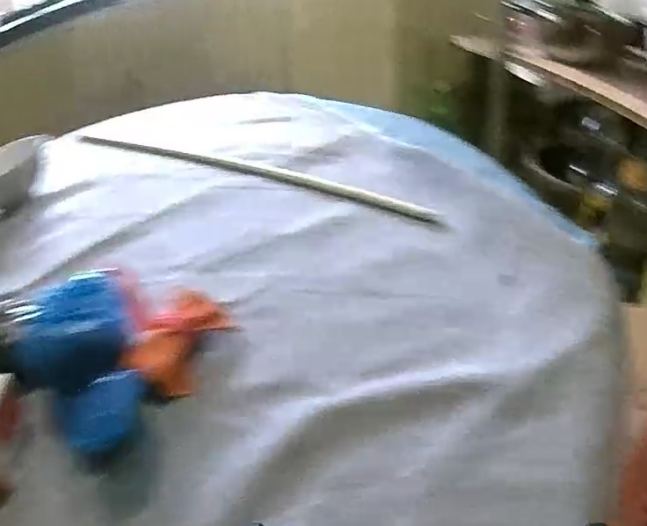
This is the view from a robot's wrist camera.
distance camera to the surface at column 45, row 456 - 272 mm
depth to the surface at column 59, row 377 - 268 mm
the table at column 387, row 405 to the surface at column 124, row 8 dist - 1405 mm
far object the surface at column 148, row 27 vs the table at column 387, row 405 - The surface at column 148, row 27
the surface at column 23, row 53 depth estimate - 1250 mm
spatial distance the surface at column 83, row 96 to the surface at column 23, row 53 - 236 mm
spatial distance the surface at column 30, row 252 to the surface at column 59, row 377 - 253 mm
